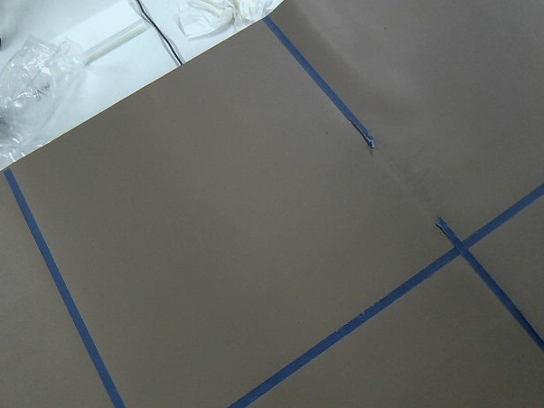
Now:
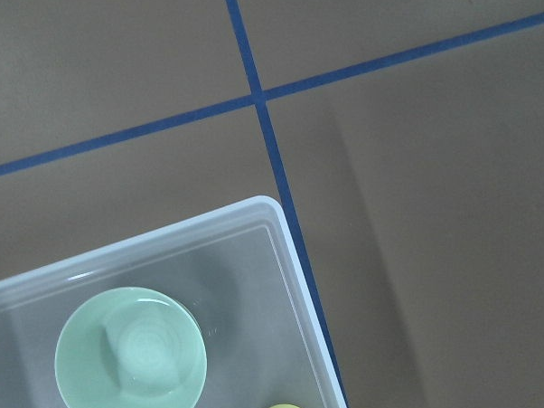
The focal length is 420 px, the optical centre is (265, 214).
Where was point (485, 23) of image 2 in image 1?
[316, 341]
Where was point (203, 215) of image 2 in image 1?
out of view
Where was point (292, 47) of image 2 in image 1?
out of view
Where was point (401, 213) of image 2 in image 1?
out of view
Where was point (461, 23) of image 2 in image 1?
[297, 347]
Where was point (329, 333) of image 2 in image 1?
out of view
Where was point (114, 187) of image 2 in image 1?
out of view
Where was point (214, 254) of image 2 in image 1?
out of view
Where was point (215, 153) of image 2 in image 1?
out of view
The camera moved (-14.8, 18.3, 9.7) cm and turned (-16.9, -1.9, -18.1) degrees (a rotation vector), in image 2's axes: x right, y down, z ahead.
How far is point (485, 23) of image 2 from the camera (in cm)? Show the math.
Same point in image 1: (316, 341)
Lens distortion: small
With the camera's turn undone = (316, 341) rotated by (16.9, 1.9, 18.1) degrees = (306, 227)
Parallax in y = 227 - 23 = 204 px
Pixels from centre = 227 - 214 = 13 px
Depth = (focal length × move down - pixels from centre × move ahead) / parallax = (420 × 18.3 - 13 × 9.7) / 204 = (7686 - 126.1) / 204 = 7559.9 / 204 = 37.1 cm
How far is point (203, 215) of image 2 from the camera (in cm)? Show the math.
Same point in image 1: out of view, so can't triangulate
Depth ≈ 37.0 cm
